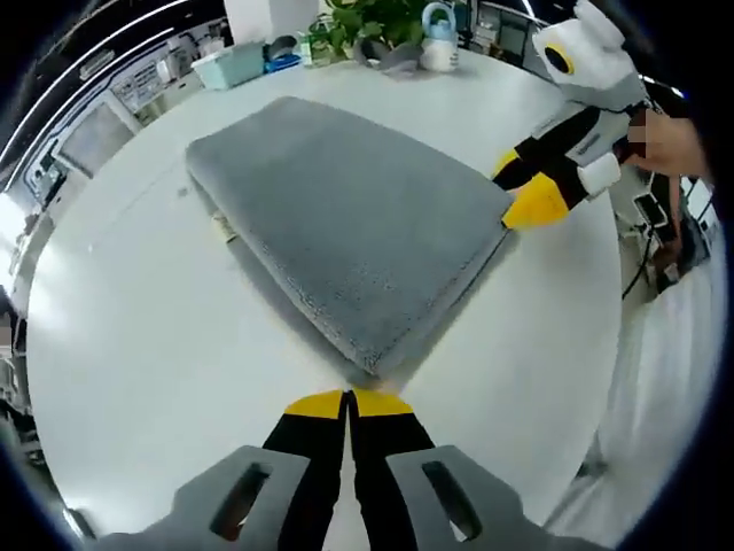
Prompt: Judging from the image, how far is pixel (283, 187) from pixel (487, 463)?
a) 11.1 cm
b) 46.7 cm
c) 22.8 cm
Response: c) 22.8 cm

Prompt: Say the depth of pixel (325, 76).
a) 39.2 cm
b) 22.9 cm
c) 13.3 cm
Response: a) 39.2 cm

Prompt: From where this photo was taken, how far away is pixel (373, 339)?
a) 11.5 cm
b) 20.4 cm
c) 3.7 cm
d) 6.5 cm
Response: a) 11.5 cm

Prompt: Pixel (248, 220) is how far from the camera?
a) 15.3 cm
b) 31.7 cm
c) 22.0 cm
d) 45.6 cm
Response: a) 15.3 cm

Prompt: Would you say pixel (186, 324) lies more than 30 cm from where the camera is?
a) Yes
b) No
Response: b) No

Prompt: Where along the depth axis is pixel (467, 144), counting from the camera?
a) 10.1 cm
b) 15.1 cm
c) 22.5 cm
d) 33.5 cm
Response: c) 22.5 cm

